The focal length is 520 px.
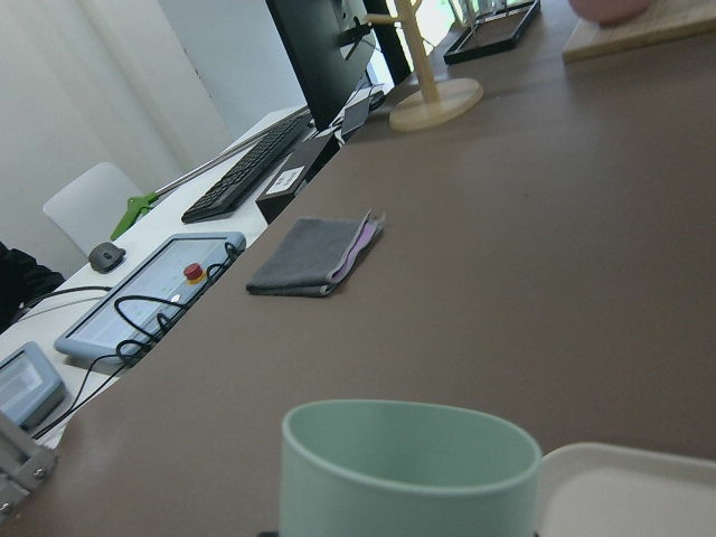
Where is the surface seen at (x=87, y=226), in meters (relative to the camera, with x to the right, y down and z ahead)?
(-0.902, -0.150, 1.732)

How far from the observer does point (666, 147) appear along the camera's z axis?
1.621 feet

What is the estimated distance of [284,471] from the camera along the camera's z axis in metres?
0.134

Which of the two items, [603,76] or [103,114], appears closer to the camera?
[603,76]

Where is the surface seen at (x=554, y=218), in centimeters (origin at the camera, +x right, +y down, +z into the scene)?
(17.8, -4.8, 47.4)

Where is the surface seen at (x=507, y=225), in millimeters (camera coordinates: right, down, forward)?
(141, -44, 495)

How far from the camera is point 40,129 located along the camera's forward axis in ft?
7.063

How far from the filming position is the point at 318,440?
167mm

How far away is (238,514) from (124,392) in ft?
0.764

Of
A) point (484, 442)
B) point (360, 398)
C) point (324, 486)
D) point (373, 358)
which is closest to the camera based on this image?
point (324, 486)

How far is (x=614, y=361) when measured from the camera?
0.330 meters

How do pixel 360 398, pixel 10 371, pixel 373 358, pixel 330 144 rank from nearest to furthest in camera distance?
pixel 360 398, pixel 373 358, pixel 10 371, pixel 330 144

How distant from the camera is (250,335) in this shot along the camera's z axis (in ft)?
1.685

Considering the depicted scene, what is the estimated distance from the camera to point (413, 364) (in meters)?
0.397

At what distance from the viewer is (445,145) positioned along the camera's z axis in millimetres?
690

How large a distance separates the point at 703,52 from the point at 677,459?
56.3 centimetres

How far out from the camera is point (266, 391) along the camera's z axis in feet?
1.434

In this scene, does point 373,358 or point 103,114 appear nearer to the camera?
point 373,358

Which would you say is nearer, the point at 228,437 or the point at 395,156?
the point at 228,437

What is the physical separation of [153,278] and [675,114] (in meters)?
0.792

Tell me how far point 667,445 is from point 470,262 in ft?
0.748

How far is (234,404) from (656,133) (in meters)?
0.480

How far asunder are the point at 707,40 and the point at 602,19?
0.503 ft
